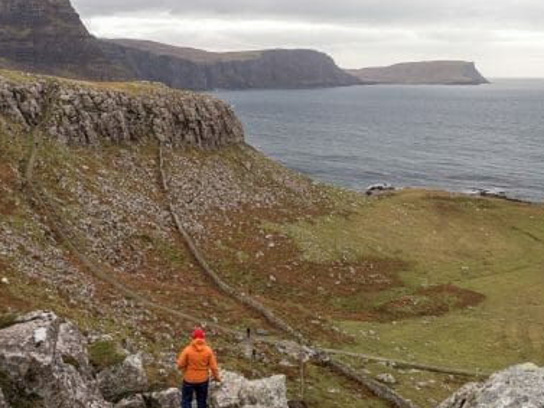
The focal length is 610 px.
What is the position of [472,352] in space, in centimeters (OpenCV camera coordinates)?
(1630, 1208, 4895)

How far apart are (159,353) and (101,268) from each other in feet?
64.8

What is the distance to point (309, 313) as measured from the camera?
2111 inches

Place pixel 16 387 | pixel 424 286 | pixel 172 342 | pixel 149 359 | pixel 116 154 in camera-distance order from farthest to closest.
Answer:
pixel 116 154 > pixel 424 286 > pixel 172 342 > pixel 149 359 > pixel 16 387

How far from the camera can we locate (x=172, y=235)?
6530cm

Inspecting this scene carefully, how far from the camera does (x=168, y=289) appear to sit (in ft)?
168

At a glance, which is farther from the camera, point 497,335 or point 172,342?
point 497,335

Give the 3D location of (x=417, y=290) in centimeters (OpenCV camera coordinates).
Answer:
(1517, 902, 6299)

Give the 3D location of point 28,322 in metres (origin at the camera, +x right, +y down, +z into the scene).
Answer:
(-8.91, 4.34, 22.70)

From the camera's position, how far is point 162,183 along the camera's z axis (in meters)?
76.3

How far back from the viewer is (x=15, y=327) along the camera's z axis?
22064 millimetres

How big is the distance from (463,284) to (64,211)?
136 ft

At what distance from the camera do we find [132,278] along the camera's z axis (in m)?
52.0

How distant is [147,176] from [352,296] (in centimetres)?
3112

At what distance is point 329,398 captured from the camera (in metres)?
36.6

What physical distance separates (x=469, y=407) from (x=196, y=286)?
4234 centimetres

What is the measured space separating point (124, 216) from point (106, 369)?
1546 inches

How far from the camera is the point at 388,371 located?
43041 millimetres

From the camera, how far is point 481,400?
1473cm

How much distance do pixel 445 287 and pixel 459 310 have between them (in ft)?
19.9

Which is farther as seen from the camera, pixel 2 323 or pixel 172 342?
pixel 172 342

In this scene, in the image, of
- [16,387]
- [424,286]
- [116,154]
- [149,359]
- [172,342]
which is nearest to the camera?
[16,387]
